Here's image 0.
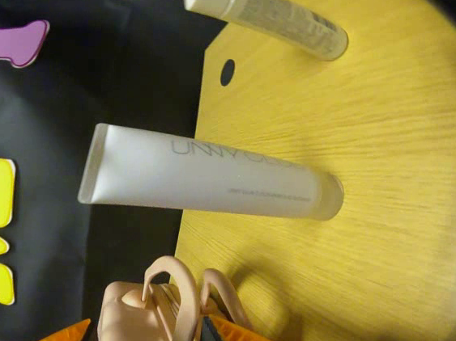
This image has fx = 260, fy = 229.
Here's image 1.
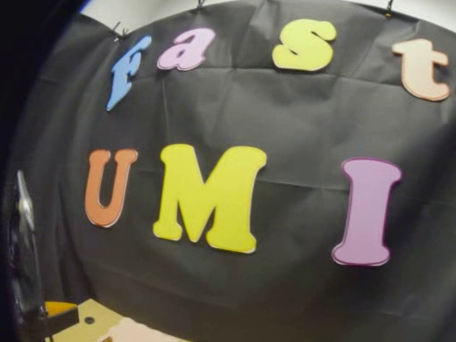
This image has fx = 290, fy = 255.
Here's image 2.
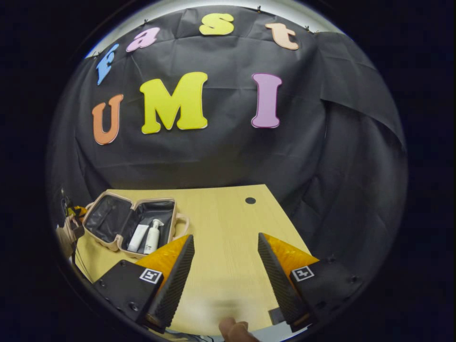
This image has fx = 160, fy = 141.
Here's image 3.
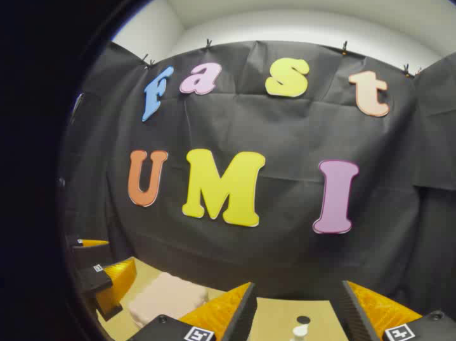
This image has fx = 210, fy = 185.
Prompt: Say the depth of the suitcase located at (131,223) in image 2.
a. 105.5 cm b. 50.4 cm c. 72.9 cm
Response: b. 50.4 cm

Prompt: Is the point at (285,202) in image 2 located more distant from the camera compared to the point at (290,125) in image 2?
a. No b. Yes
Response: b. Yes

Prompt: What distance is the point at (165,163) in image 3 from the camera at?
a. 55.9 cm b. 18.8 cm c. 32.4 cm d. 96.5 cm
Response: d. 96.5 cm

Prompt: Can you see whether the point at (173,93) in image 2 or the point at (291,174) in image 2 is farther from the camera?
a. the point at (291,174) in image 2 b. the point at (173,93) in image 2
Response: a. the point at (291,174) in image 2

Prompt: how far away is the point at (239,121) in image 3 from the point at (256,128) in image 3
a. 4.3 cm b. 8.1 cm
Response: b. 8.1 cm

